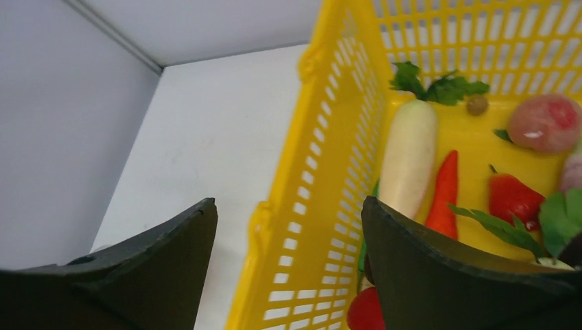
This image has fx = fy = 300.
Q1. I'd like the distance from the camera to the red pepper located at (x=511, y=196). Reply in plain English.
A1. The depth is 336 millimeters.

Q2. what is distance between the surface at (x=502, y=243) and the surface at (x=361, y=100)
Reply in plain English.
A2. Best guess: 249 millimeters.

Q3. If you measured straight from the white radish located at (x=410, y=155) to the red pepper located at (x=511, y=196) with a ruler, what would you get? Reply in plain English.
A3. It comes to 121 millimeters.

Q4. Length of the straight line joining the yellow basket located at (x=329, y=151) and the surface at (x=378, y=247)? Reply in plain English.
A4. Somewhere around 208 millimeters.

